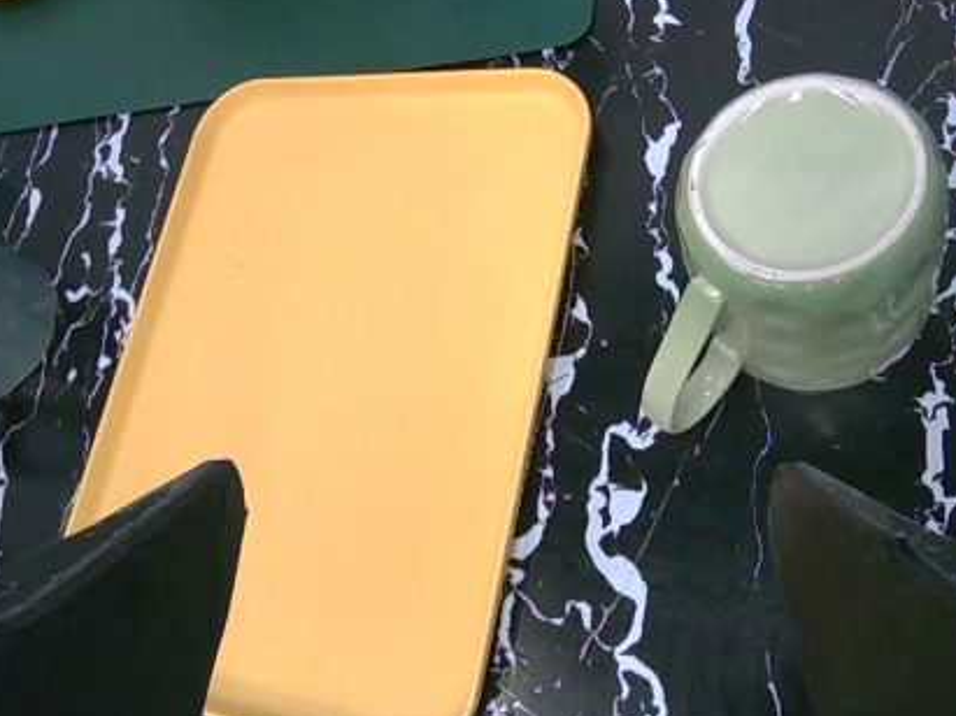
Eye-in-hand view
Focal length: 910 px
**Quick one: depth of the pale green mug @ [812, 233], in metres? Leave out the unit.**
0.272

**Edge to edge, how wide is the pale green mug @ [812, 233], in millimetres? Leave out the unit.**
85

